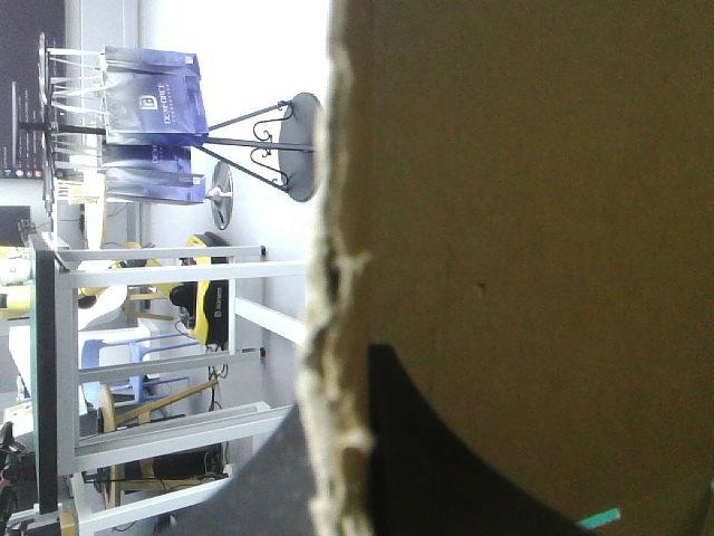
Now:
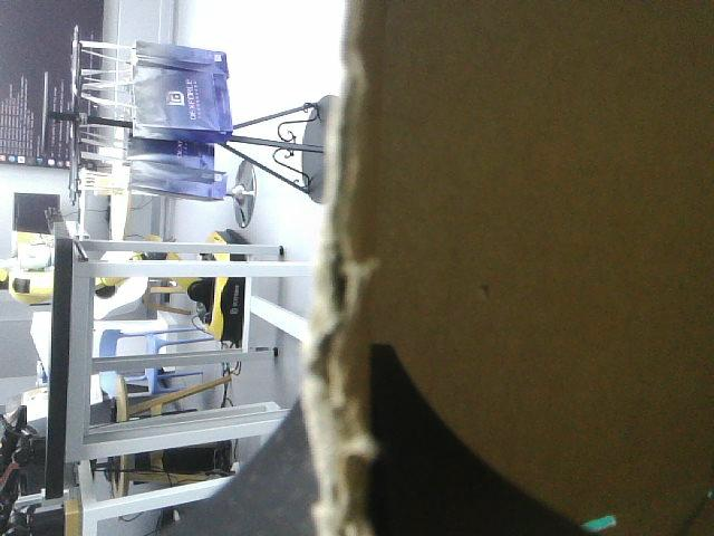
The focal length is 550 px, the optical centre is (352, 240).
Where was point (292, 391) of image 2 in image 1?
[283, 390]
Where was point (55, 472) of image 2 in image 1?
[48, 486]
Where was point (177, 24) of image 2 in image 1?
[143, 26]
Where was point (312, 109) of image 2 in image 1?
[287, 108]
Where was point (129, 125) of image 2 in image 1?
[103, 132]
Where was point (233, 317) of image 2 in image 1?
[217, 320]
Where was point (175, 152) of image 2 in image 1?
[151, 157]
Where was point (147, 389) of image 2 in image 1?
[133, 397]
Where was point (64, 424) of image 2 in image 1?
[54, 438]
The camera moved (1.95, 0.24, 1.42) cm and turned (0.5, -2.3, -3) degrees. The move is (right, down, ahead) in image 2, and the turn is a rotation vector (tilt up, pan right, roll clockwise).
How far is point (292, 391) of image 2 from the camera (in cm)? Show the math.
In image 1: (283, 390)
Lens distortion: small
Without the rotation = (283, 390) rotated by (-0.5, 2.3, 3) degrees = (297, 391)
Disparity in x = 297 - 292 = 5 px, too small to triangulate
Estimated depth ≈ 354.1 cm
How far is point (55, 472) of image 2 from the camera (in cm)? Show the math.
In image 1: (48, 486)
Lens distortion: small
Without the rotation = (48, 486) rotated by (-0.5, 2.3, 3) degrees = (63, 471)
Disparity in x = 63 - 55 = 8 px, too small to triangulate
Estimated depth ≈ 205.9 cm
